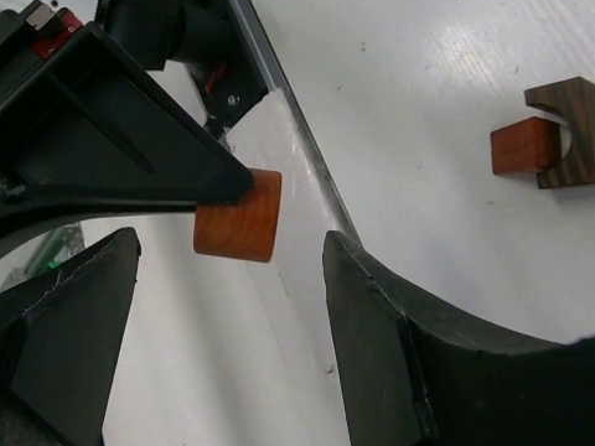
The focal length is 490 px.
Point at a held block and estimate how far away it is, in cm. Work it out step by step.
Pixel: (239, 216)
Endpoints: (197, 207), (278, 217)
Size in pixels = √((278 − 197)² + (217 − 207)²) = 82 px
Real size ≈ 3.0 cm
Depth = focal length × real size / size in pixels = 490 × 3.0 / 82 = 17.9 cm
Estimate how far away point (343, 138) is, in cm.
42.3
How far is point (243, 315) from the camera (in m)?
0.537
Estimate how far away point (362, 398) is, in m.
0.095
